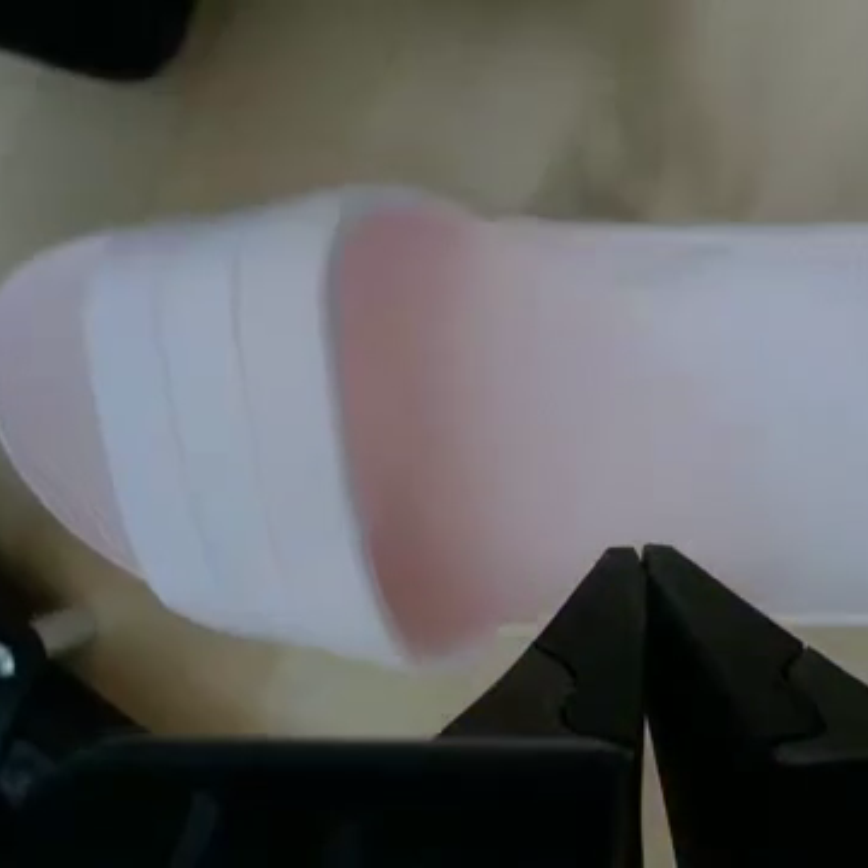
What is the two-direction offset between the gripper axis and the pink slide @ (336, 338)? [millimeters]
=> It's 46mm left and 26mm up in the gripper's frame.
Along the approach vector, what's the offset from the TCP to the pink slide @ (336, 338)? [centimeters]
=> That'd be 4cm.
